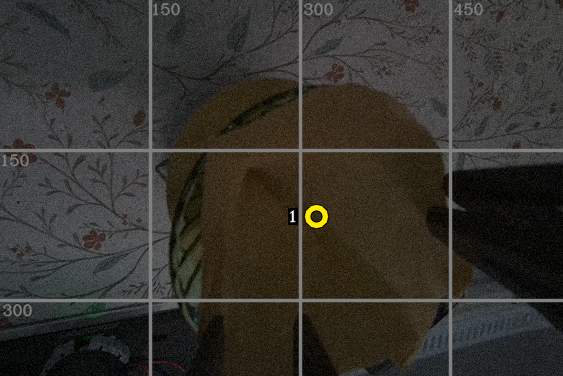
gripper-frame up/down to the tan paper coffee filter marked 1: Up 0.5 centimeters
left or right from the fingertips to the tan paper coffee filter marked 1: Right
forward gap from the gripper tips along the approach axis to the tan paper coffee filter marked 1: 5.0 centimeters
